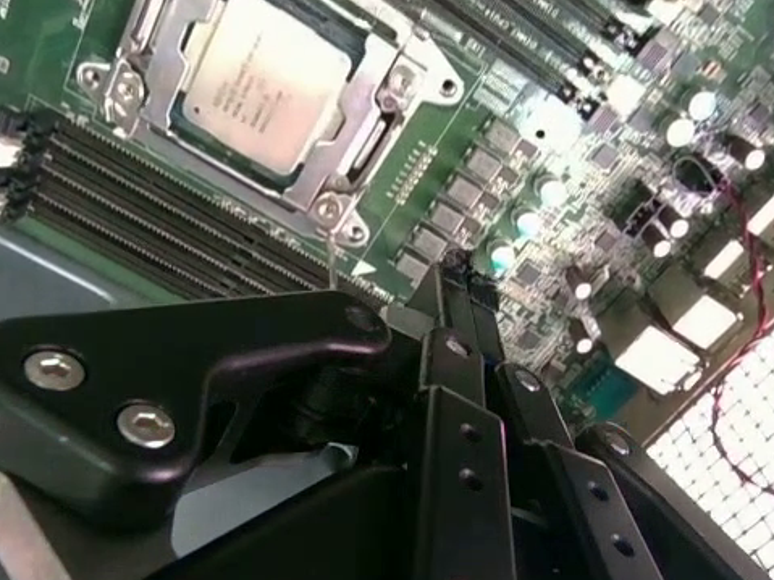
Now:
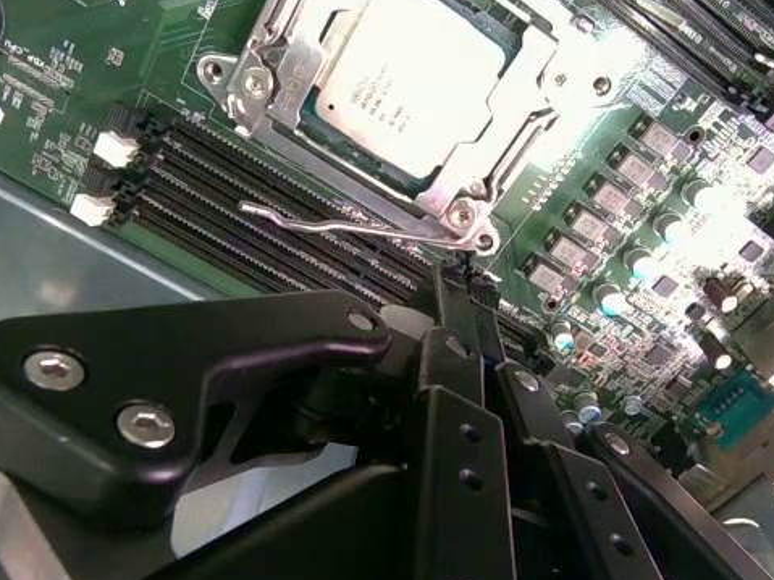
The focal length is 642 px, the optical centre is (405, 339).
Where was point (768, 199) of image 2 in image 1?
[615, 192]
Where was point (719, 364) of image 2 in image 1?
[580, 348]
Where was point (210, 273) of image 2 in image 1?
[107, 265]
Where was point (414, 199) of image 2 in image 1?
[282, 194]
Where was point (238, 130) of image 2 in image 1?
[117, 131]
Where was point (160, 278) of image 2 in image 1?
[60, 270]
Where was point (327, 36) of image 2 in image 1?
[188, 45]
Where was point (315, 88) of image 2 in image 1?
[181, 92]
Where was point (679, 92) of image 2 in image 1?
[521, 94]
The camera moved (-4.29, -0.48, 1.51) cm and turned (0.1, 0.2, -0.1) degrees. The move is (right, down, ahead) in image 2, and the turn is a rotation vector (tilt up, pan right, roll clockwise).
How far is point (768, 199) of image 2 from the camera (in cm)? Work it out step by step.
Match in image 1: (615, 192)
Lens distortion: small
Without the rotation = (615, 192) rotated by (-0.1, -0.2, 0.1) degrees = (613, 194)
Disparity in x = 613 − 768 = -155 px
Pixels from centre = 613 − 405 = 208 px
Depth = (focal length × move right − pixels from centre × move ahead) / disparity = (642 × (-4.29) − 208 × 1.51) / (-155) = (-2754.18 − 314.08) / (-155) = -3068.26 / (-155) = 19.8 cm
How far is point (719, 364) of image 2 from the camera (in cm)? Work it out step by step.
Match in image 1: (580, 348)
Lens distortion: small
Without the rotation = (580, 348) rotated by (-0.1, -0.2, 0.1) degrees = (578, 349)
Disparity in x = 578 − 719 = -141 px
Pixels from centre = 578 − 405 = 173 px
Depth = (focal length × move right − pixels from centre × move ahead) / disparity = (642 × (-4.29) − 173 × 1.51) / (-141) = (-2754.18 − 261.23) / (-141) = -3015.41 / (-141) = 21.4 cm
